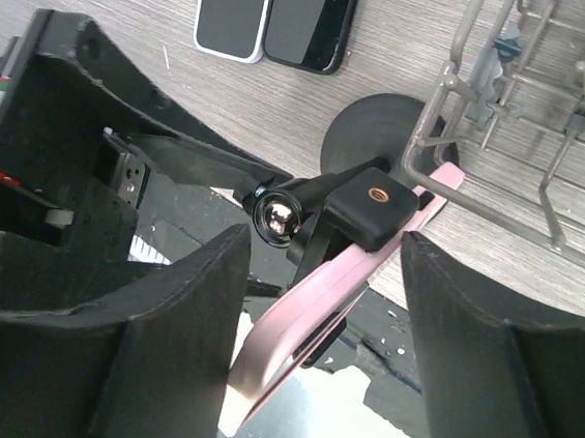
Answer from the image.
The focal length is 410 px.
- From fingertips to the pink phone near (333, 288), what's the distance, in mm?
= 30
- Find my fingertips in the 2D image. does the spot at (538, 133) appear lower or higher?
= higher
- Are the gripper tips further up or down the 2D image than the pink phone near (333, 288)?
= up
